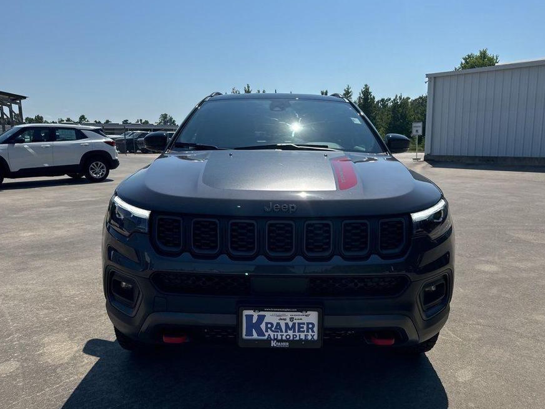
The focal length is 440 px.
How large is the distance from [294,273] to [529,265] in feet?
12.4

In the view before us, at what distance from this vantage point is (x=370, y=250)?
1.96 meters

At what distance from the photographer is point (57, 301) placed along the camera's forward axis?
3523mm

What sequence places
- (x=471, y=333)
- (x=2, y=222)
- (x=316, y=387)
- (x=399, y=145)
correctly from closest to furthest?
(x=316, y=387)
(x=471, y=333)
(x=399, y=145)
(x=2, y=222)

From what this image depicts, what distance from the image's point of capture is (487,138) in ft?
63.2

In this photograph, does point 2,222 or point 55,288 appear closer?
point 55,288

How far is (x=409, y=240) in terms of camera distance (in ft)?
6.59

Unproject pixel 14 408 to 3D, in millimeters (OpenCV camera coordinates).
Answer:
(-1249, 986, 2157)

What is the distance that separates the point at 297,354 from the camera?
2697mm

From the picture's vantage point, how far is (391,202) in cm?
201

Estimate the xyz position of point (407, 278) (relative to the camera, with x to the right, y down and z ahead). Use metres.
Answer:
(0.61, 0.33, 1.98)

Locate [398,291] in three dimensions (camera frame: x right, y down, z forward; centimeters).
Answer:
(57, 39, 199)

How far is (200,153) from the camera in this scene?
2.83 metres

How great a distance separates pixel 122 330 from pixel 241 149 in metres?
1.35

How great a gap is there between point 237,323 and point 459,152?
20.4 m

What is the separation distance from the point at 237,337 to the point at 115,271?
66cm

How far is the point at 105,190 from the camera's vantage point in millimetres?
11071

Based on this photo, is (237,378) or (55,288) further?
(55,288)

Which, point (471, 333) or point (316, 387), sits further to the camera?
point (471, 333)

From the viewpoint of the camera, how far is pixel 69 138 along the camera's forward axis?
493 inches

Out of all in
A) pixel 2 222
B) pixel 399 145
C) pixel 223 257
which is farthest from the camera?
pixel 2 222

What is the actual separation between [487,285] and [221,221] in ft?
9.97

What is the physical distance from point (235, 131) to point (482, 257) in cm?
331
